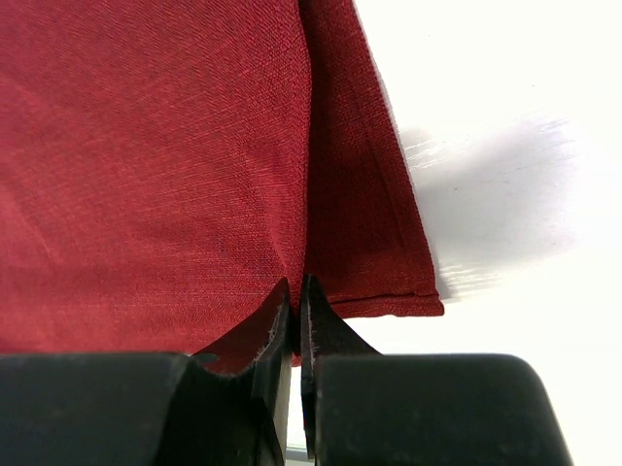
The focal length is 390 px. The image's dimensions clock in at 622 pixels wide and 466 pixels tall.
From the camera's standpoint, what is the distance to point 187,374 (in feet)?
0.109

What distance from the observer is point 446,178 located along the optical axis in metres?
0.128

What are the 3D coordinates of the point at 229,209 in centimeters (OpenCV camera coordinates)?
(-3.8, -1.2, 17.4)

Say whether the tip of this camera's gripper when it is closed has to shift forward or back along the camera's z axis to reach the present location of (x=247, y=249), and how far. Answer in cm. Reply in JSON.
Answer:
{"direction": "forward", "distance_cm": 3.1}

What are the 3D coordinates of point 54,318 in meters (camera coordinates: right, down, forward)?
(-0.205, 0.066, 0.302)

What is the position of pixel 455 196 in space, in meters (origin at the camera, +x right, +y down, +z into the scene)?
(0.049, -0.013, 0.131)

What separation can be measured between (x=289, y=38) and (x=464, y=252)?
0.316 ft

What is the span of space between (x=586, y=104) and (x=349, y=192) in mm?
77

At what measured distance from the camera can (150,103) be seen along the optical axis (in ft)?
0.538

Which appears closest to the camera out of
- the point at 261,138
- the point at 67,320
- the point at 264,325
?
the point at 264,325

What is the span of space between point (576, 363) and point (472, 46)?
0.405ft

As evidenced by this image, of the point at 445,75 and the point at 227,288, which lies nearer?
the point at 445,75

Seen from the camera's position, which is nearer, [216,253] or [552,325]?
[552,325]

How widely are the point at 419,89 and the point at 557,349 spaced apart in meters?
0.111

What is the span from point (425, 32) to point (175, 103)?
4.03 inches

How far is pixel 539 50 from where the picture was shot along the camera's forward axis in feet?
0.325

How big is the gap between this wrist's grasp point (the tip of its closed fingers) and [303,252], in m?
0.015

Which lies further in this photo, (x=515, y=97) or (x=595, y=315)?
(x=595, y=315)

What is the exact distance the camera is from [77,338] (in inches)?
11.74

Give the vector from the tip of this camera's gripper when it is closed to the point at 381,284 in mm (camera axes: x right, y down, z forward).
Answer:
(34, 2, 14)

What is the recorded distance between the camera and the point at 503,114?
0.111m

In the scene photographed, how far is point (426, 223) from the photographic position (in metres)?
0.141

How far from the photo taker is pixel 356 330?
7.45 inches

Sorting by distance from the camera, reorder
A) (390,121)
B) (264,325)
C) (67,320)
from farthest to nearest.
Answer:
(67,320)
(390,121)
(264,325)

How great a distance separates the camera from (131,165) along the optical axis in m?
0.189

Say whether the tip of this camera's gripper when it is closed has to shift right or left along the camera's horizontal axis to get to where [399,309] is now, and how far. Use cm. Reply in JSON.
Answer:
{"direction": "right", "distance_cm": 4.2}

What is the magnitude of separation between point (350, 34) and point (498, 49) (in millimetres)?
43
